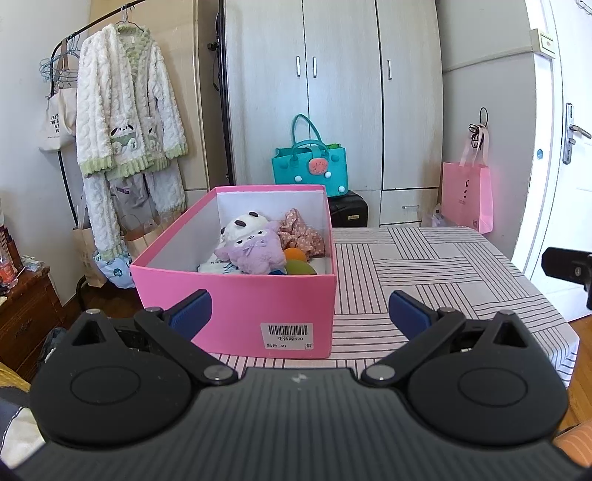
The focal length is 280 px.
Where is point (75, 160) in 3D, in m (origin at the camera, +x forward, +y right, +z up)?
(1.100, -1.204, 0.366)

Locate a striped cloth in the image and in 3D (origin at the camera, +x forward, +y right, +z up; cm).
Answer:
(426,266), at (42.5, 21.4, -6.4)

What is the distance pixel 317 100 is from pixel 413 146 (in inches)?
20.66

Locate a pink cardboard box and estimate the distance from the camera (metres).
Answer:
(237,311), 0.242 metres

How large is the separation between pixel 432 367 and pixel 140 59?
1294 mm

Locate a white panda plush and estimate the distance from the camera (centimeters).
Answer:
(244,224), 44.5 centimeters

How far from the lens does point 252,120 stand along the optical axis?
45.25 inches

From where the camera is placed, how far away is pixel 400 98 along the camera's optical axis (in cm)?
114.9

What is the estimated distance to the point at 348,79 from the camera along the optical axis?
43.43 inches

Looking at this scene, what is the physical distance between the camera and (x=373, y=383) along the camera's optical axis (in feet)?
0.171

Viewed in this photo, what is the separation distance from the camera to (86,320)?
0.070 metres

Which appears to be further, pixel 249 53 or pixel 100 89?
pixel 249 53

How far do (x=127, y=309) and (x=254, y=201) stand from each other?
1.246 meters

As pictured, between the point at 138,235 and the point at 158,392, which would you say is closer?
the point at 158,392

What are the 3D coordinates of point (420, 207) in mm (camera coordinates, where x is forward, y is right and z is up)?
(1381, 656, 113)

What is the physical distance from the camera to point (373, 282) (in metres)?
0.397

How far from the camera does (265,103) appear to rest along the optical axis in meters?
1.123

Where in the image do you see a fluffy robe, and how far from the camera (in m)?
(126,111), 0.824 m

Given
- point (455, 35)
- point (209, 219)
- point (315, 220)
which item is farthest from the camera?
point (455, 35)

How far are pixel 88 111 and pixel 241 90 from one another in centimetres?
65.7

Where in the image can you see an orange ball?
(295, 254)

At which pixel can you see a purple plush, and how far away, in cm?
[255,248], 34.3 cm

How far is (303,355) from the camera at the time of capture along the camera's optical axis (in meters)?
0.266
